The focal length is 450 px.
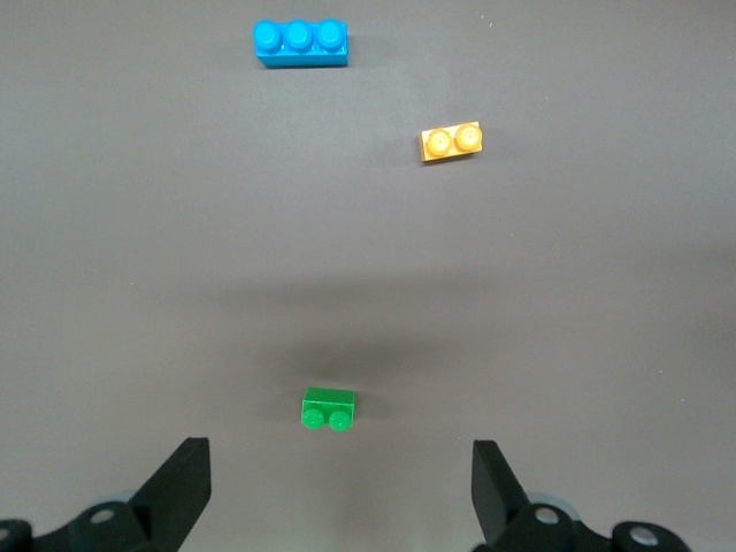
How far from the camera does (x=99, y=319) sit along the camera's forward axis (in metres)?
0.546

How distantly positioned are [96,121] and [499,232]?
1.575 feet

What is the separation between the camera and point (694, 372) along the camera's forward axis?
579mm

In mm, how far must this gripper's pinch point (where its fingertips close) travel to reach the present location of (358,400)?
423

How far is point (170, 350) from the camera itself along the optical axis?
21.95 inches

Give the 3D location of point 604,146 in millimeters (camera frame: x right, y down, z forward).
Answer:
(270, -156, 514)

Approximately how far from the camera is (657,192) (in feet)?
1.728

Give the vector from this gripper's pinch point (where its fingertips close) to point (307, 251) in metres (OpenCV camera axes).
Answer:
(-0.066, -0.098, 0.369)

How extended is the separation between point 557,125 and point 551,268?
16.7 cm

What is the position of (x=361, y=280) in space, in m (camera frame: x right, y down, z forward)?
(-0.012, -0.001, 0.542)

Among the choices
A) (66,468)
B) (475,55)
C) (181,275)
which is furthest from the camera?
(66,468)

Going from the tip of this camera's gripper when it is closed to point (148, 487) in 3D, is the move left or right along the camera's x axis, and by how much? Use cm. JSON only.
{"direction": "left", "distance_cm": 5.0}

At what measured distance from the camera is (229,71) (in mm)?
489

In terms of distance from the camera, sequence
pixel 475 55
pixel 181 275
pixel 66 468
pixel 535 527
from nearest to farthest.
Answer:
pixel 535 527
pixel 475 55
pixel 181 275
pixel 66 468

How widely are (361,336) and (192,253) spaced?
0.227 m

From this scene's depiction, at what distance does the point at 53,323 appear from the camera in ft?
1.793

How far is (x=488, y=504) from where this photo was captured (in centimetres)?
13.8

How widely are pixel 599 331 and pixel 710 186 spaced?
0.213 meters

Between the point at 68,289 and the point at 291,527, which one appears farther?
the point at 291,527

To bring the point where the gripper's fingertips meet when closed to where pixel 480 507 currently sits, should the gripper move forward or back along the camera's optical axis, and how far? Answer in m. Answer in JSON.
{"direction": "back", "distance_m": 0.024}

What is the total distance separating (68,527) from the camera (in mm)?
107

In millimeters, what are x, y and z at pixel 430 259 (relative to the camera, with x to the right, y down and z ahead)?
(71, -26, 538)

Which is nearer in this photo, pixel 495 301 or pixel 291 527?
pixel 495 301

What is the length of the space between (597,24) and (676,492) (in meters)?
0.621

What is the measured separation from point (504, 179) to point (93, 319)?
52.6cm

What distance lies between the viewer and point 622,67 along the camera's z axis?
49.6cm
